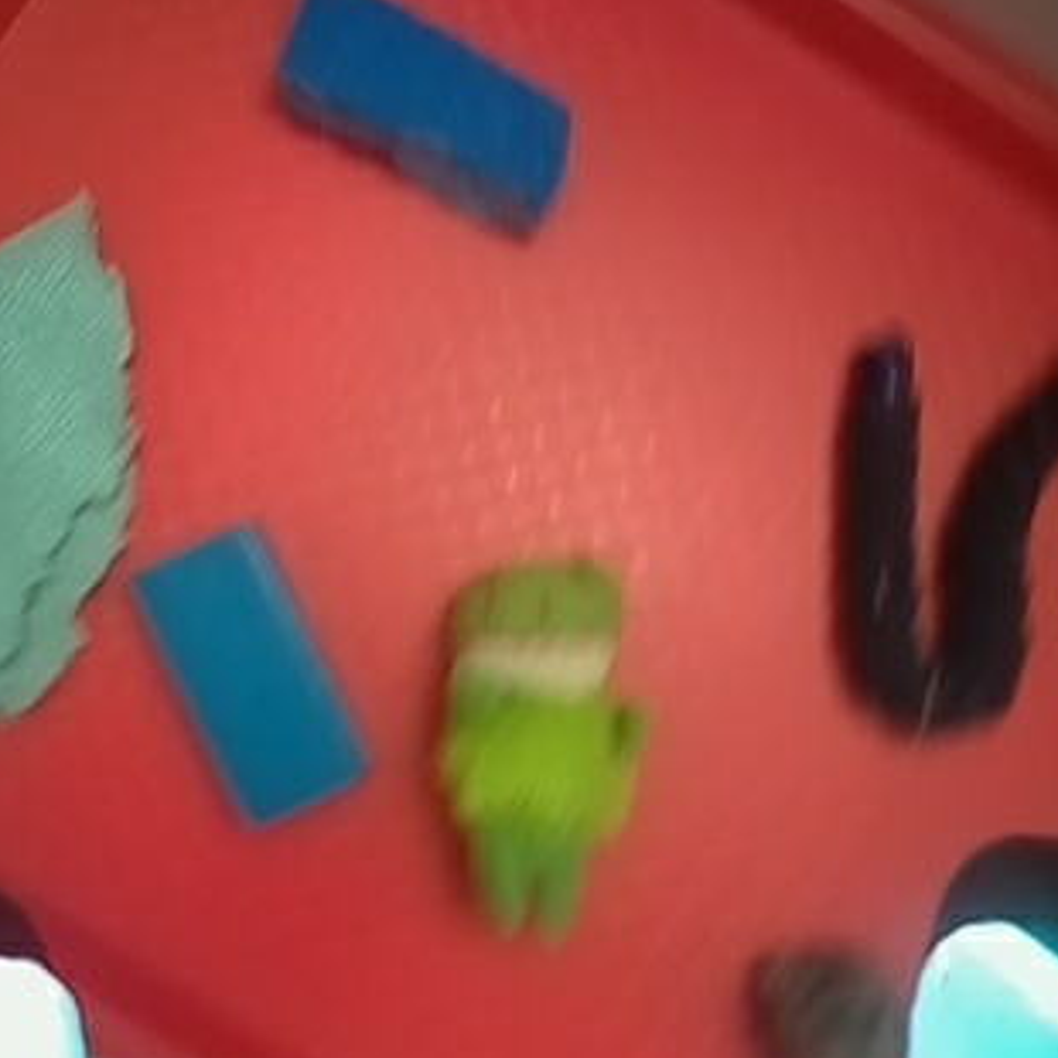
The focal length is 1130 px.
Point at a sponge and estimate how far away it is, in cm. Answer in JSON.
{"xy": [421, 97], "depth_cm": 28.0}
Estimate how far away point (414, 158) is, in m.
0.28
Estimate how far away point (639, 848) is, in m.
0.29
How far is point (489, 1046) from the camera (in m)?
0.28
